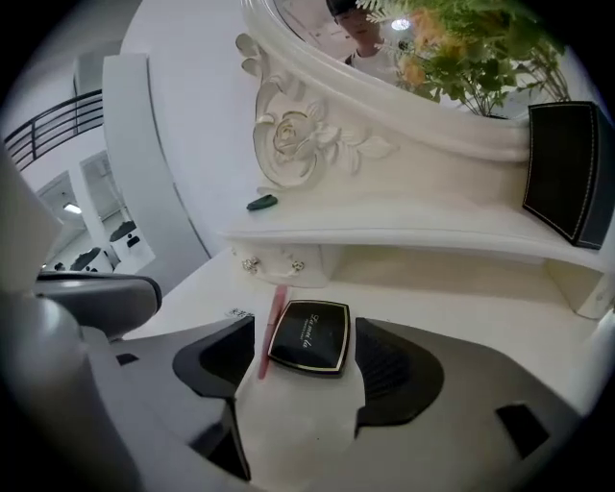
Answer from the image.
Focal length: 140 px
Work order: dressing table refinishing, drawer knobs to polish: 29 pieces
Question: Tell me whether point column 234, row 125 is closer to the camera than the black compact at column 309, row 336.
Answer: no

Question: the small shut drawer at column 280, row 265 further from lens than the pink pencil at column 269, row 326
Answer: yes

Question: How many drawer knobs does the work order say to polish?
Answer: The work order says to polish 29 pieces.

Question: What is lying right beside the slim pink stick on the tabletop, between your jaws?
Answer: A black case with gold trim.

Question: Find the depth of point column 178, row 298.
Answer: 218 mm

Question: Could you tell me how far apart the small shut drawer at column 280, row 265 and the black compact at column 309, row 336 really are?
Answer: 87 mm

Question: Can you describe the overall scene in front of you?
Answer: I'm looking down at a cream-white dressing table with a carved rose on its mirror frame, and my gripper jaws are open near the tabletop. Between the jaws are a black case with gold trim and a slim pink stick, while a black container and a leafy plant with orange flowers are near the mirror. A person is reflected in the mirror, and a dark railing is visible off to the left.

